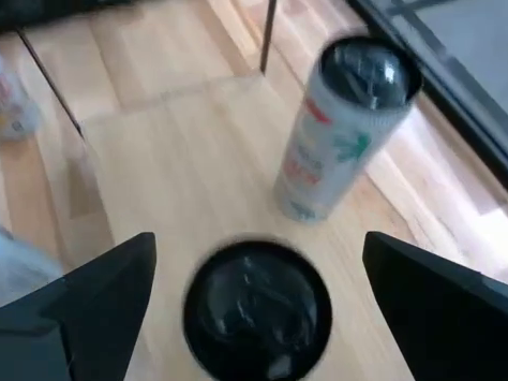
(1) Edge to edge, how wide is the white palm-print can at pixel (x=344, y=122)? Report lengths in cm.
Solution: 5.0 centimetres
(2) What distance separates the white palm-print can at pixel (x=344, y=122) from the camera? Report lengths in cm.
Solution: 17.8 centimetres
